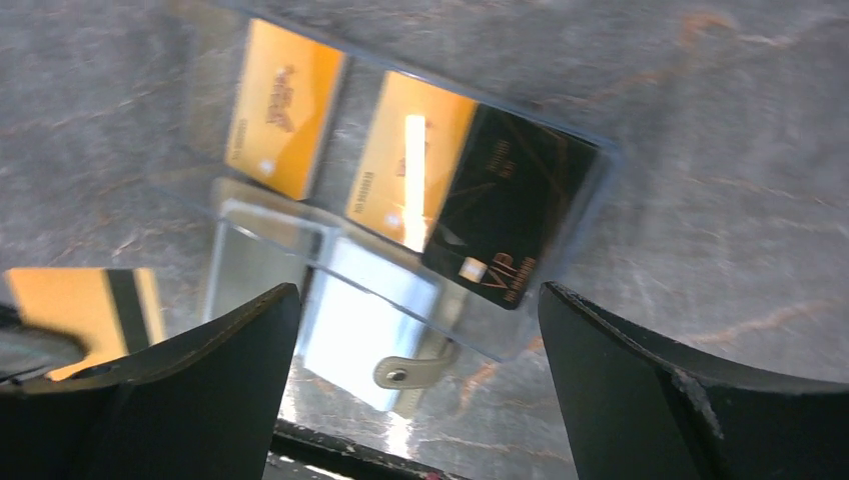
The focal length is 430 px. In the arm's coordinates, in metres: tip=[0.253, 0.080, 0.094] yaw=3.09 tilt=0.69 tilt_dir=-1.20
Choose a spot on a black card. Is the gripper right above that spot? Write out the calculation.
Black card: pixel (511, 210)
Going straight down, the gripper lands at: (466, 239)
Gap right in the image ≈ 0.021 m
Gap up in the image ≈ 0.017 m
Image right, in the arm's axes = (cos(yaw), sin(yaw)) = (cos(3.09), sin(3.09)) = (-0.999, 0.052)
Image up, in the arm's axes = (-sin(yaw), cos(yaw)) = (-0.052, -0.999)
Move = gap right × image right + gap up × image up = 0.021 × (-0.999, 0.052) + 0.017 × (-0.052, -0.999) = (-0.022, -0.016) m
Target = tip + move = (0.253, 0.080) + (-0.022, -0.016) = (0.231, 0.064) m
Length of the move = √((-0.022)² + (-0.016)²) = 0.027 m
Lined up (within 0.02 m)? 0.027 ≥ 0.02, so no
